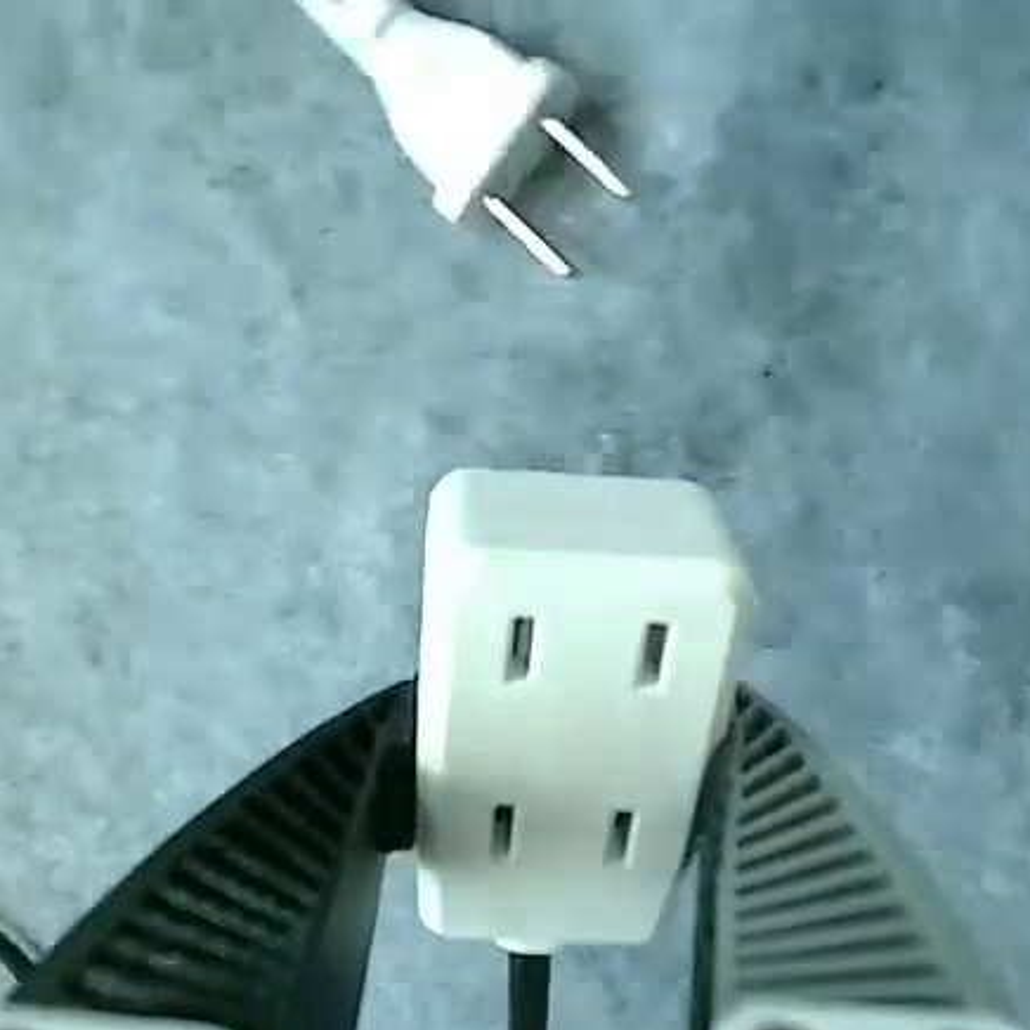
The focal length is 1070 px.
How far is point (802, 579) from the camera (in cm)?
16.7
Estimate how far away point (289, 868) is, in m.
0.10
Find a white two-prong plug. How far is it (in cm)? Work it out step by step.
Position in the image: (476, 112)
Endpoints: (407, 155), (549, 62)
Size in pixels = sqrt((549 - 407)^2 + (155 - 62)^2) = 170 px
Physical size ≈ 2.3 cm
Distance from the camera = focal length * physical size / size in pixels = 1070 * 2.3 / 170 = 14.5 cm
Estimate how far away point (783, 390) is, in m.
0.16
